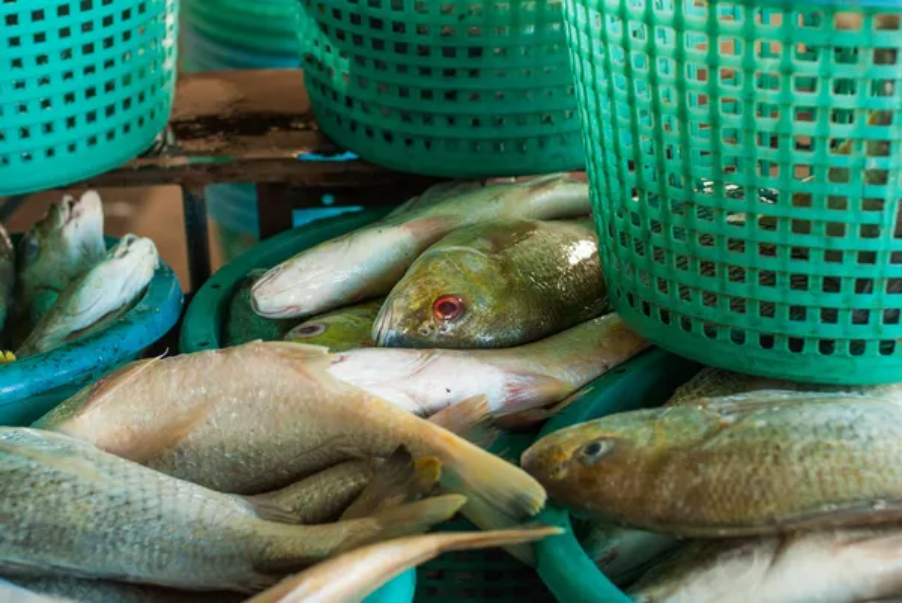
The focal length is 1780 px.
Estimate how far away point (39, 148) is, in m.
1.36
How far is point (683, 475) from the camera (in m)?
1.01
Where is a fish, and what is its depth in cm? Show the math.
Position in the image: (278, 427)
Endpoints: (35, 423), (540, 486)
Span in pixels = √((540 − 35)² + (486 − 423)²) = 509 px
Real span ≈ 32.0 cm
Depth = focal length × real span / span in pixels = 1780 × 32.0 / 509 = 111.9 cm
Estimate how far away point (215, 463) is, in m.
1.12
